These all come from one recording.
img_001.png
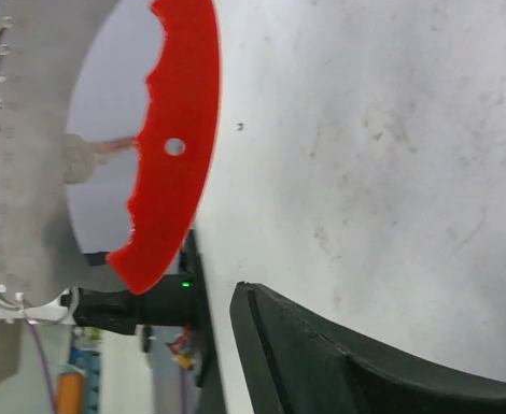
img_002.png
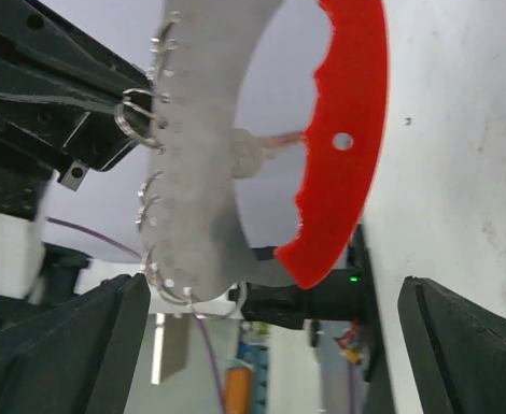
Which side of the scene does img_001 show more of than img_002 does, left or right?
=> right
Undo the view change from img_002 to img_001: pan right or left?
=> left
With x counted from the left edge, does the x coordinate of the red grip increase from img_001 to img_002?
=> yes
